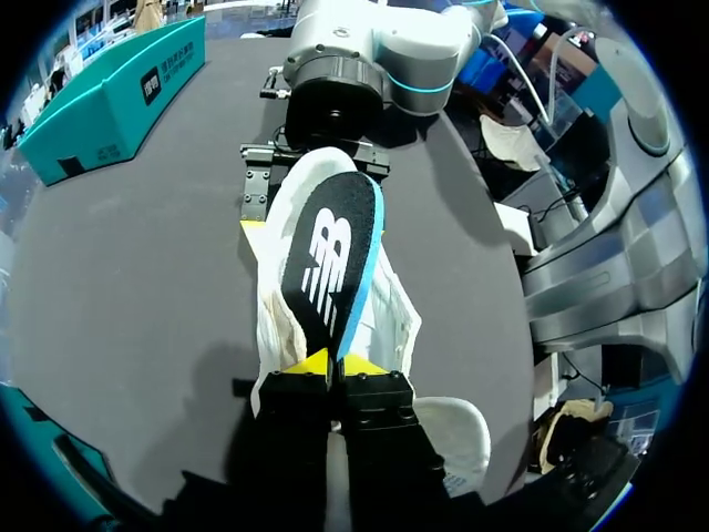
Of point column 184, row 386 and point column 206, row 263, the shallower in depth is point column 184, row 386.
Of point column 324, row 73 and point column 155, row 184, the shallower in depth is point column 324, row 73.
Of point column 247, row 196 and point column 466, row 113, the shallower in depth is point column 247, row 196.
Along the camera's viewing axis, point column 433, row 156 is fourteen inches out.
